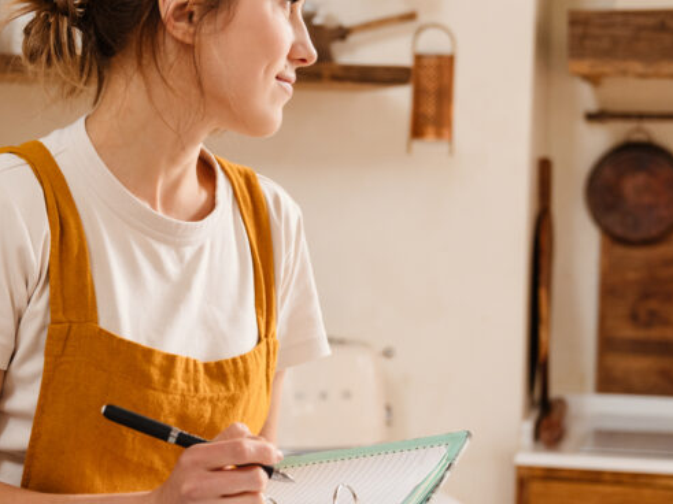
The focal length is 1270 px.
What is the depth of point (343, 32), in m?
2.609
